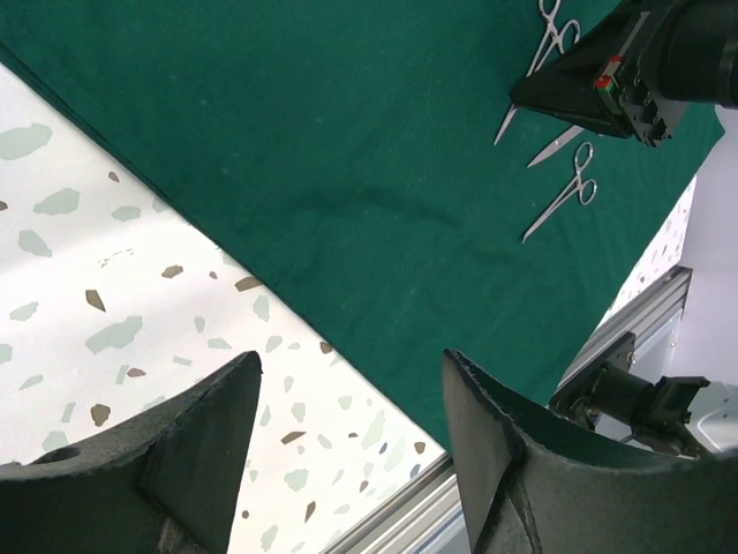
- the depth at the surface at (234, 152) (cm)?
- I'd estimate 22 centimetres.
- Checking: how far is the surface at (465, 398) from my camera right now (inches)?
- Roughly 4 inches.
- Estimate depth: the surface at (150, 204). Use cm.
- Looks like 21 centimetres.
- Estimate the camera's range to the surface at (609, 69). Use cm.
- Depth: 26 centimetres.
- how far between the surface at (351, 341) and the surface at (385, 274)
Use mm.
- About 52 millimetres apart.
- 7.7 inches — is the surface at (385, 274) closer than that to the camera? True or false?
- false
